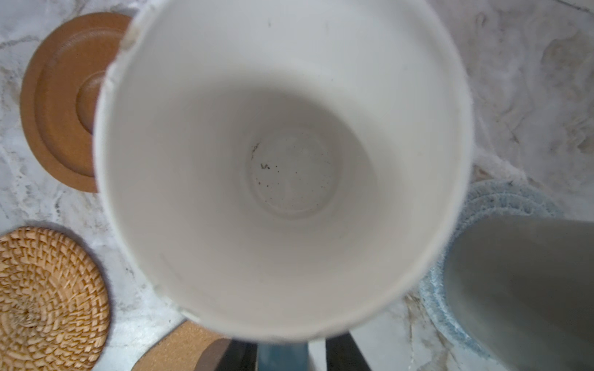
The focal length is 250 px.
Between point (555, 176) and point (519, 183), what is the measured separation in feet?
0.09

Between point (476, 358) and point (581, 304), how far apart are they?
10.5 centimetres

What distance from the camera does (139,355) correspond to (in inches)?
6.40

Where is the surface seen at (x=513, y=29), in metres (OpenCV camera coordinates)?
(0.143, -0.096, 0.166)

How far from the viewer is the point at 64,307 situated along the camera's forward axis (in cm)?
15.8

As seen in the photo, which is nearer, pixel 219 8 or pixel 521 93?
pixel 219 8

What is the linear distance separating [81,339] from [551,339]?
9.73 inches

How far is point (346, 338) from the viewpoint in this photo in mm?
80

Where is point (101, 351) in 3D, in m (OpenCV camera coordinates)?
(-0.131, 0.104, 0.161)

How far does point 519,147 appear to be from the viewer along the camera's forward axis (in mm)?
164

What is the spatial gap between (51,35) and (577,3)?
347mm

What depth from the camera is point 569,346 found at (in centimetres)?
8.5

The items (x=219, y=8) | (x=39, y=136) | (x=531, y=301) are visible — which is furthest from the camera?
(x=39, y=136)

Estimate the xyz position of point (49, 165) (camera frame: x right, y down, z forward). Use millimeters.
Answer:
(-161, -12, 155)

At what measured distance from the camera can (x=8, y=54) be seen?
168 millimetres

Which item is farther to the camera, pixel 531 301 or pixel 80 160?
pixel 80 160

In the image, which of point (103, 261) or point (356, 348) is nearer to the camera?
point (356, 348)

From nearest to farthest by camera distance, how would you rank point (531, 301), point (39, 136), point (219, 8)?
point (219, 8)
point (531, 301)
point (39, 136)

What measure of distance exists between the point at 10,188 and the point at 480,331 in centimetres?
30.7

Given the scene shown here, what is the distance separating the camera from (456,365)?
0.529 feet

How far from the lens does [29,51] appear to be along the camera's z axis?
16.8 cm

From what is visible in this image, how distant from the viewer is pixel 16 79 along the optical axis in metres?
0.17

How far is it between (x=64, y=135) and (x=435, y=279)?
25.4 centimetres
